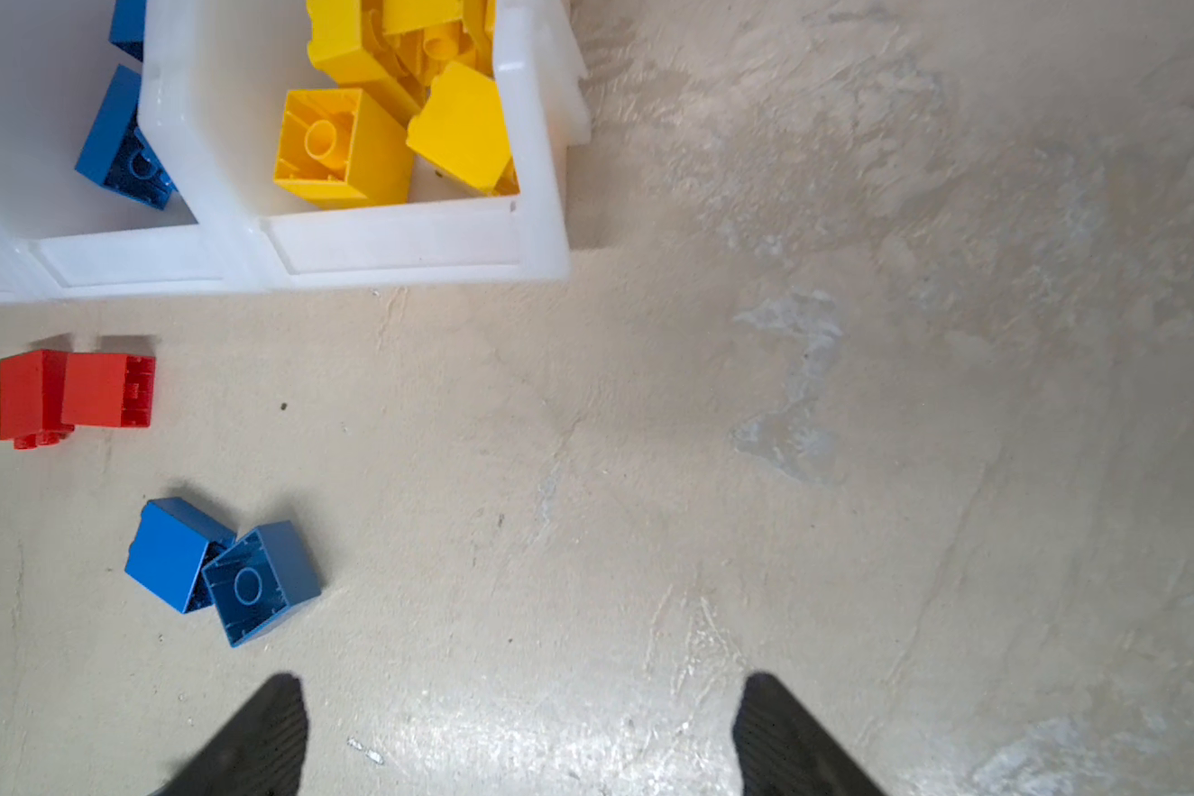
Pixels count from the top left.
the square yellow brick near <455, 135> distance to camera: 8.1 in
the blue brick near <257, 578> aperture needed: 1.5 in
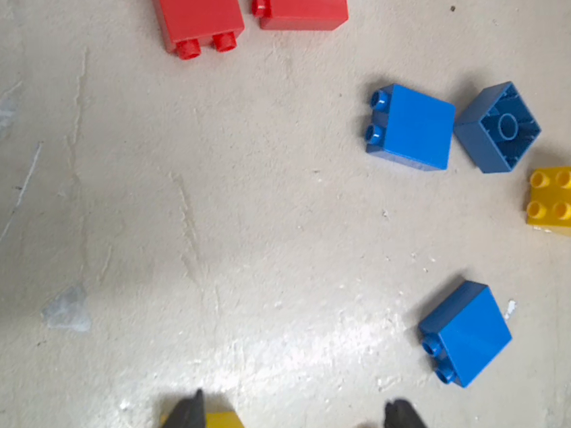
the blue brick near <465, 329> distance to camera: 8.9 in
